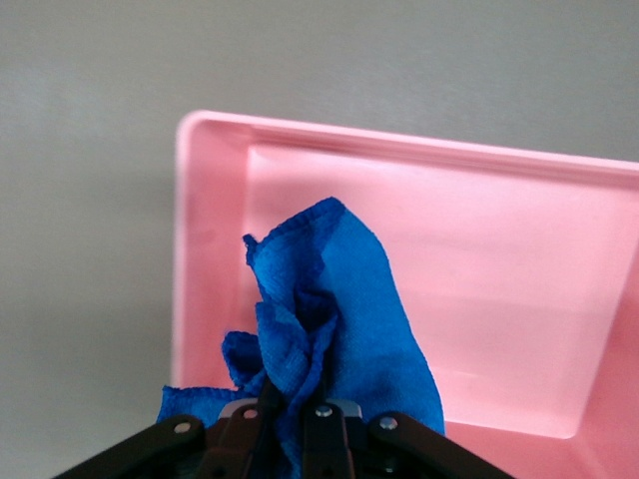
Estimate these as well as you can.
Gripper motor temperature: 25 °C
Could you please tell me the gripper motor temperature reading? 25 °C
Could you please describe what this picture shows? A black gripper holds a crumpled blue cloth over a pink plastic tray on a plain grey surface.
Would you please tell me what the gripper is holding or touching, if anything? The gripper is holding a blue cloth.
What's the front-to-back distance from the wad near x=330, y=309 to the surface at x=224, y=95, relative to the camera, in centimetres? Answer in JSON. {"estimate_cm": 15.8}
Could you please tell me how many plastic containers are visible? There is one plastic container.
